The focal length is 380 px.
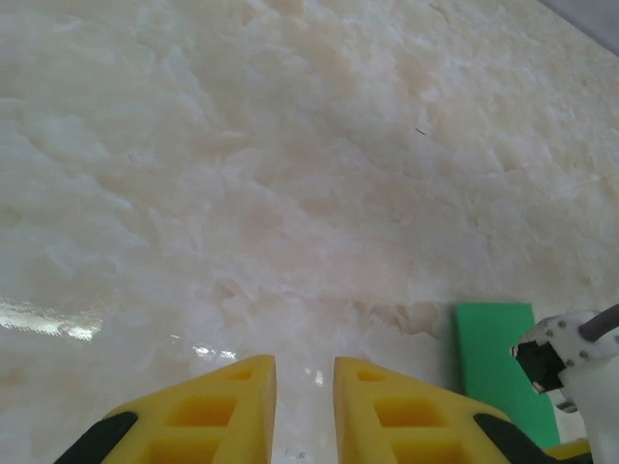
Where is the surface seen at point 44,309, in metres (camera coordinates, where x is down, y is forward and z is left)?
(0.039, 0.197, 0.136)

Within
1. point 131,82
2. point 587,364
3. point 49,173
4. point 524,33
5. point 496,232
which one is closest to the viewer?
point 587,364

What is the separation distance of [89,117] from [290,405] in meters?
0.214

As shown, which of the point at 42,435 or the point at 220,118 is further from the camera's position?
the point at 220,118

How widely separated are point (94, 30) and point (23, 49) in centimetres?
4.2

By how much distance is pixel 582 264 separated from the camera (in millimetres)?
382

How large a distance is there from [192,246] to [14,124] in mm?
119

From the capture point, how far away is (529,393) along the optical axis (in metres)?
0.283

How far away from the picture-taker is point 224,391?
2.81 inches

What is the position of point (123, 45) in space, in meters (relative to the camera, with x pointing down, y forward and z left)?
(-0.123, 0.244, 0.117)

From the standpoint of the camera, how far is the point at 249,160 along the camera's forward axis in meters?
0.261

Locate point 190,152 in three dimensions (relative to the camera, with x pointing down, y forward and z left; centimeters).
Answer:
(-5.4, 24.6, 7.3)

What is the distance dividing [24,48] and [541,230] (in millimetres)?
434

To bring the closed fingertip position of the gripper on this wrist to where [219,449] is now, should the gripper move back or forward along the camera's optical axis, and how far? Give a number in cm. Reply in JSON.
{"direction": "back", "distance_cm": 3.9}

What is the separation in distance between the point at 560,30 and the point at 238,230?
49.3 cm

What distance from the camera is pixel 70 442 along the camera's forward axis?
0.189m

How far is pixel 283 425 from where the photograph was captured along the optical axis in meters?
0.231

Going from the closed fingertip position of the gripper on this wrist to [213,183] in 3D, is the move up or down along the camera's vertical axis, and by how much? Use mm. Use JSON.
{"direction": "up", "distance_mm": 68}

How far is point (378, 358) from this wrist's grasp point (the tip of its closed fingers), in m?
0.188

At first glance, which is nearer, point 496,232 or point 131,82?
point 131,82

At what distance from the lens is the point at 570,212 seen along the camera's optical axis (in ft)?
1.288

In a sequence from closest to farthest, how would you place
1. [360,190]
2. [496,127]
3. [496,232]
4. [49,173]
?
[49,173], [360,190], [496,232], [496,127]

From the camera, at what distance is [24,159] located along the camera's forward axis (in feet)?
0.683

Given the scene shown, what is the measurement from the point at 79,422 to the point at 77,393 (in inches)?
0.56

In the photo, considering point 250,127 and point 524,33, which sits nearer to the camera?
point 250,127

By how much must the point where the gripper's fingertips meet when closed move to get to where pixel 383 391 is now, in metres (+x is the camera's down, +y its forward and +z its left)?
(-0.005, -0.022, -0.014)

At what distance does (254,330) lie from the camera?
237 millimetres
